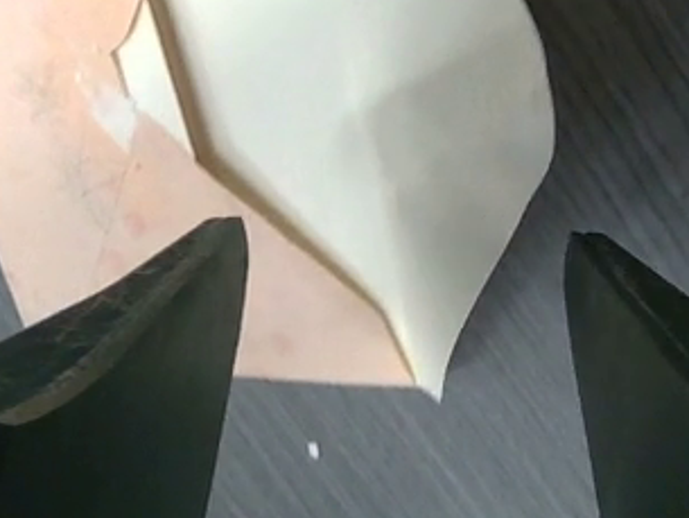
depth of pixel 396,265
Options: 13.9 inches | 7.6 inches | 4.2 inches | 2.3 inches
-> 7.6 inches
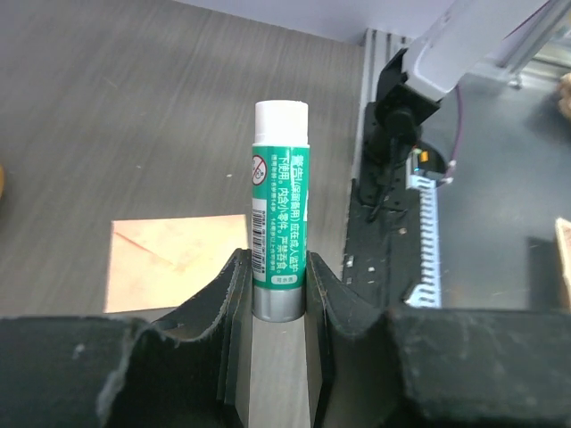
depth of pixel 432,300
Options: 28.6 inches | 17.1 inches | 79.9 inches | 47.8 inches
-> 17.1 inches
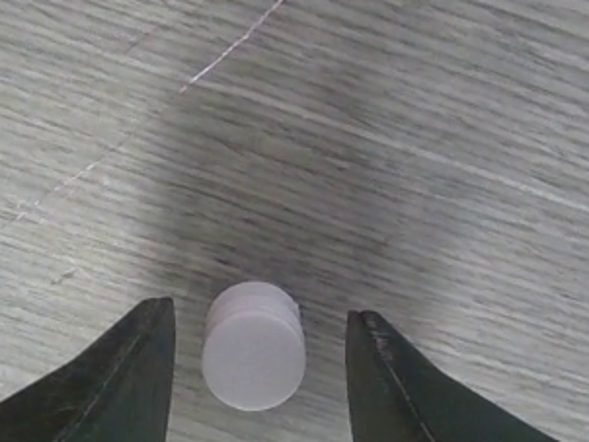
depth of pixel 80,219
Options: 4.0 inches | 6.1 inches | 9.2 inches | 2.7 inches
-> 6.1 inches
